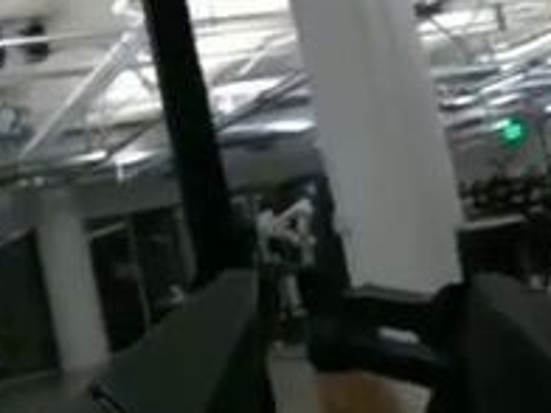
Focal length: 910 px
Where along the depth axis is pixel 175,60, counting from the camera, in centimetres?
78.8 centimetres
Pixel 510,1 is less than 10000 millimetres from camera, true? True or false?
true
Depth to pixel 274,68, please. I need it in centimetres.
504.4 centimetres
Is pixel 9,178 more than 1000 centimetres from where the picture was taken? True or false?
false
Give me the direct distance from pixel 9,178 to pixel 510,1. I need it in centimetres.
296.1 centimetres
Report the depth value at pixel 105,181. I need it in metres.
5.069 metres
